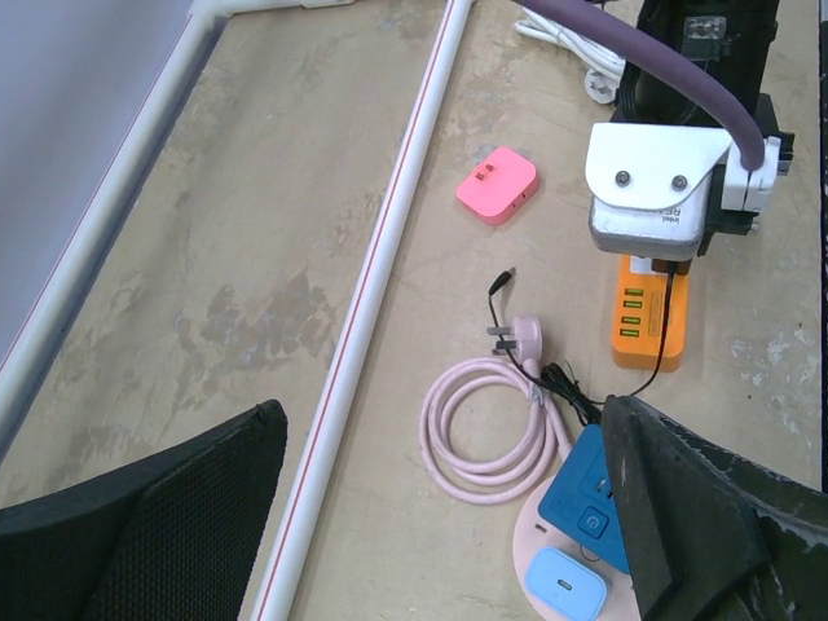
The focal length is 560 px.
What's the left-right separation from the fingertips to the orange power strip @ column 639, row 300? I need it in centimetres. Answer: Close to 12.0 centimetres to the right.
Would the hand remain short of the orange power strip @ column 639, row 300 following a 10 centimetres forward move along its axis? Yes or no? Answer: Yes
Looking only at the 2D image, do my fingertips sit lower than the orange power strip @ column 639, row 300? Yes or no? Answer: Yes.
